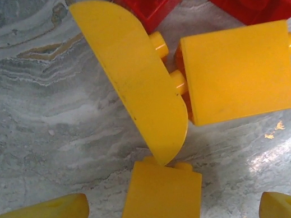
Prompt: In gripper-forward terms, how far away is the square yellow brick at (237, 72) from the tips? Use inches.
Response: 0.4 inches

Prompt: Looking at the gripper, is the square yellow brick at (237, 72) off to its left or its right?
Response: right

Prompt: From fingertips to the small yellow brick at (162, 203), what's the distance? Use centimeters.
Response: 0.5 centimeters

